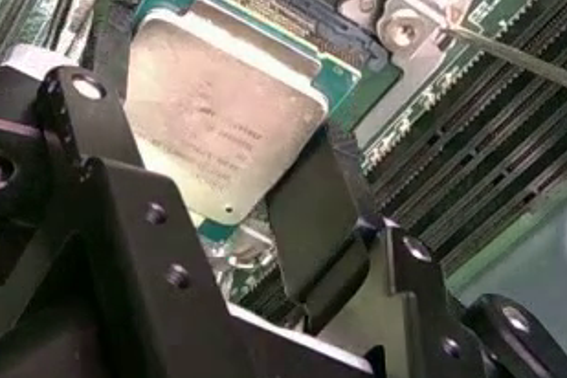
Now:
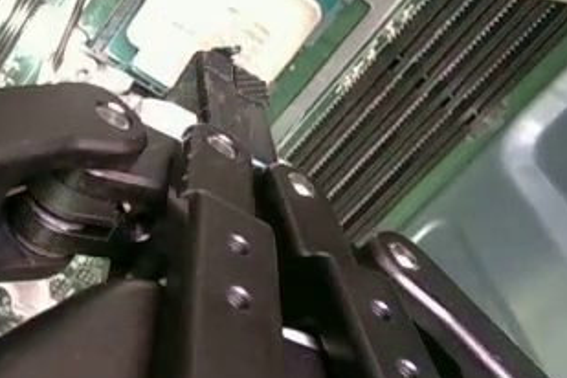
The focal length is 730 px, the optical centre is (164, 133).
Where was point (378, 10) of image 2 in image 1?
[414, 75]
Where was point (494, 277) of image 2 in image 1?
out of view
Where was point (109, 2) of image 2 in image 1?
hidden
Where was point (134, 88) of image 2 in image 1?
hidden
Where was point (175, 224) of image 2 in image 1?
on the gripper
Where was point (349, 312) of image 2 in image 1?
on the gripper
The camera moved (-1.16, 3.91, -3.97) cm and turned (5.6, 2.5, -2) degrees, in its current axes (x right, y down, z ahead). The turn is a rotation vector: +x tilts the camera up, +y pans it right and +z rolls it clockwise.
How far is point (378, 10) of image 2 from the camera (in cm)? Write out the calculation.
In image 1: (414, 75)
Lens distortion: small
Corrected for the turn = (414, 75) rotated by (-5.6, -2.5, 2) degrees = (379, 155)
Parallax in y = 155 - 10 = 145 px
Pixels from centre = 155 - 133 = 22 px
Depth = (focal length * move down - pixels from centre * move ahead) / parallax = (730 * 3.91 - 22 * (-3.97)) / 145 = (2854.3 - (-87.34)) / 145 = 2941.64 / 145 = 20.3 cm
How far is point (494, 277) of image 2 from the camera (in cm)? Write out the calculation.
In image 1: out of view, so can't triangulate
Depth: about 19.4 cm
